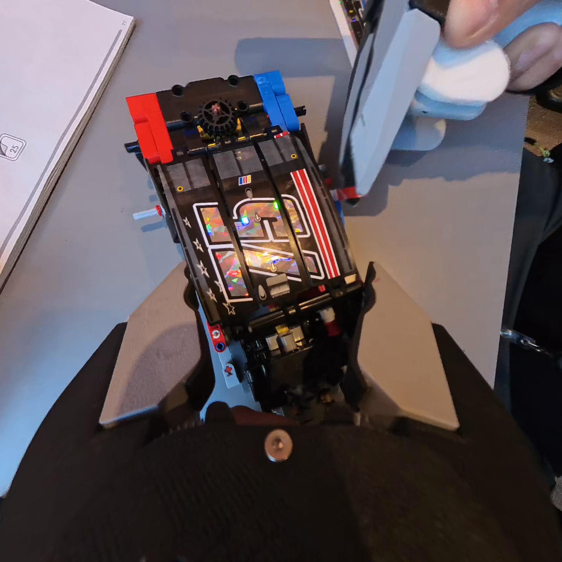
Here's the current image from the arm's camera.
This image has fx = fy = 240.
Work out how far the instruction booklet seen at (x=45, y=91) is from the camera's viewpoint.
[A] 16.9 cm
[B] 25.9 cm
[A] 16.9 cm
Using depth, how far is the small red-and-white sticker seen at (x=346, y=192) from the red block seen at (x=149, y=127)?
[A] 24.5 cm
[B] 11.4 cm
[B] 11.4 cm
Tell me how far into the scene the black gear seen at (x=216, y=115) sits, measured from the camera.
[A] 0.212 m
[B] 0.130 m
[B] 0.130 m
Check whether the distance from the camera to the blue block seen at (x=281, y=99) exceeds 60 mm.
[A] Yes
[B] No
[A] Yes
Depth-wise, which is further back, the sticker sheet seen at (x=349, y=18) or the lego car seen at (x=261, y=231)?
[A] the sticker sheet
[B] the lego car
[A] the sticker sheet
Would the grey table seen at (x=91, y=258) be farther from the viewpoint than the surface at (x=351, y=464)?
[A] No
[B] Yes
[B] Yes
